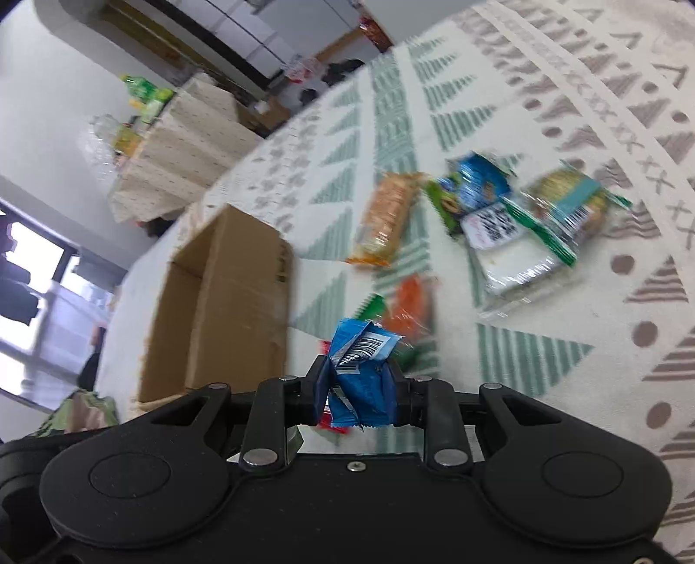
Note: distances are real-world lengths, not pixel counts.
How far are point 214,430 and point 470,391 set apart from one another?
15.9 centimetres

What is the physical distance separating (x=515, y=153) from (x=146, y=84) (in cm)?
120.2

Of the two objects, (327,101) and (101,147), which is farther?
(101,147)

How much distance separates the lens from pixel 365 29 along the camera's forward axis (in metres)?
1.40

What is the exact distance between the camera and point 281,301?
0.32m

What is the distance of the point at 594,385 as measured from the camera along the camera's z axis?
13.6cm

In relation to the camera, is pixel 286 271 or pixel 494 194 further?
pixel 286 271

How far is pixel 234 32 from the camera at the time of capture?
2.29 meters

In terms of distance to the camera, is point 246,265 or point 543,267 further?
point 246,265

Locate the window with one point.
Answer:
[31,269]

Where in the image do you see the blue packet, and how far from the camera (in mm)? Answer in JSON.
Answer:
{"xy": [361, 373], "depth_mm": 125}

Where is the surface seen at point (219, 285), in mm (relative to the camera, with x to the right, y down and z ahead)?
(-118, 0, 264)

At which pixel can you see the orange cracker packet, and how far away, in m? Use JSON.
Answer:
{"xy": [387, 221], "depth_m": 0.266}

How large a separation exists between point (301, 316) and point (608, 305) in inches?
10.37

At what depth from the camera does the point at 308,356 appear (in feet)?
0.94

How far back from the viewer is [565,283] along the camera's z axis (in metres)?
0.17

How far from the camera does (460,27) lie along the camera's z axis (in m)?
0.38

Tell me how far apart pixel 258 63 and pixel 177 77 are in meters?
0.85

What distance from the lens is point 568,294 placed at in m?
0.17

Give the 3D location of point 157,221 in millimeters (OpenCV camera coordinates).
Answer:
(-962, -307, 1331)
